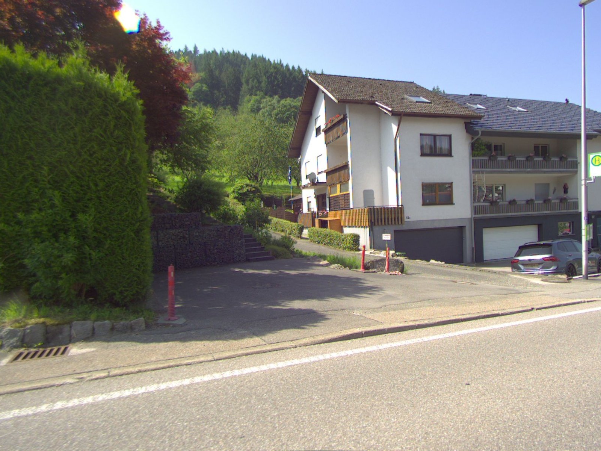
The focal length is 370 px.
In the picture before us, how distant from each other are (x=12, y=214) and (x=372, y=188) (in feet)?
64.0

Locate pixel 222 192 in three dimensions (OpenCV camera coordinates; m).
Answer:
(-2.93, -1.20, 14.23)

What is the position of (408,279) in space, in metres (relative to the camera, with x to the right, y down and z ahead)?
(2.81, 1.35, 9.42)

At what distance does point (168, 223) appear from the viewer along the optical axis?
39.7 ft

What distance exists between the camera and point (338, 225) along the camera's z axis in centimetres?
2398

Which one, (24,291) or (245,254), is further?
(245,254)

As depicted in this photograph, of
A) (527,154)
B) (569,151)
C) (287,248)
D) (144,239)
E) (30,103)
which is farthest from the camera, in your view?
(569,151)

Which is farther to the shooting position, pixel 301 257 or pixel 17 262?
pixel 301 257

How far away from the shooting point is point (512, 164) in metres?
23.1

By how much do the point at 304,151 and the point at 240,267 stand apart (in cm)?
2036

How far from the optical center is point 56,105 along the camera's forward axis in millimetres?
5292

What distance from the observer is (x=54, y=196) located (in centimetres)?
521

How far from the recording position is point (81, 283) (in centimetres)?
557

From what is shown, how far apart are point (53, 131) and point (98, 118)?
60 centimetres

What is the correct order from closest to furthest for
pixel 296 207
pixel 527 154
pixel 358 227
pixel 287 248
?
pixel 287 248 → pixel 358 227 → pixel 527 154 → pixel 296 207

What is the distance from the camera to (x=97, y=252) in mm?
5470

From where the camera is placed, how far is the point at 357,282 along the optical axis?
889 cm

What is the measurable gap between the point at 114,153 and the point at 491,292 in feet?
25.5

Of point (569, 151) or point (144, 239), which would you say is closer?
point (144, 239)

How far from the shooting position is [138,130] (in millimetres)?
6042

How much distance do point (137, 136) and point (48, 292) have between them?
2484mm

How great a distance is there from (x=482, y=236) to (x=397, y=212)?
261 inches

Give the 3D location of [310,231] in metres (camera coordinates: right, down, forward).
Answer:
(0.62, 0.36, 22.83)
